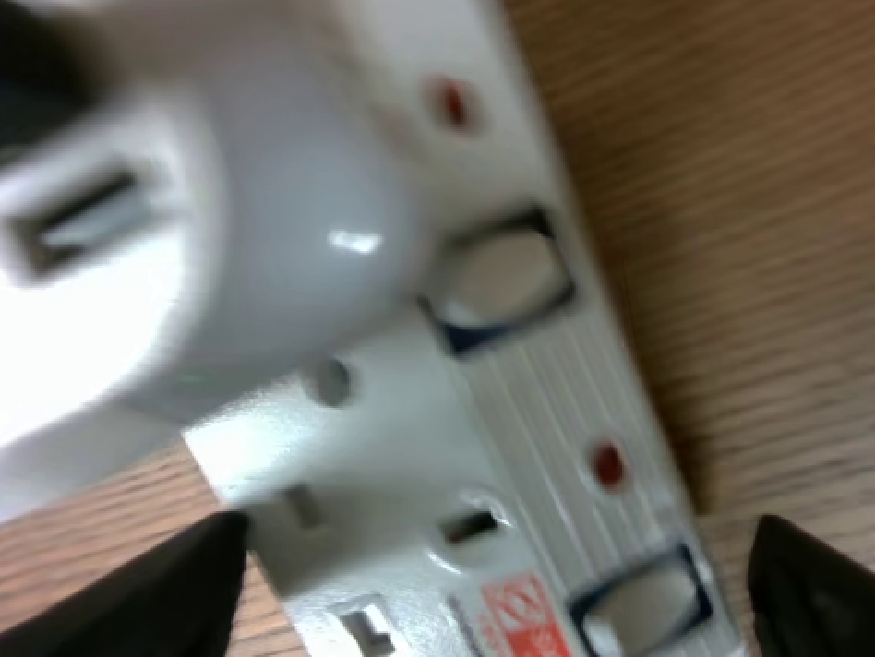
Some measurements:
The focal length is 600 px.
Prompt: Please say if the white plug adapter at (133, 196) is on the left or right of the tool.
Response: To line up with the white plug adapter at (133, 196), the gripper must shift left.

